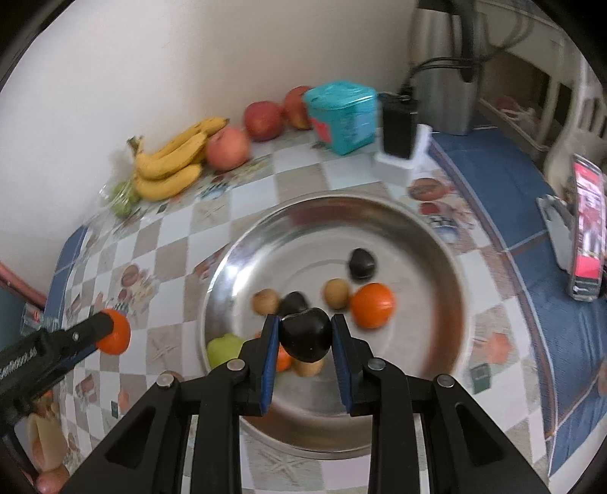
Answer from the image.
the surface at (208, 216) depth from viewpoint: 301 mm
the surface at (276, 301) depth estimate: 202 mm
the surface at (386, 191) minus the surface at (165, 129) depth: -119 mm
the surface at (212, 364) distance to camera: 160 mm
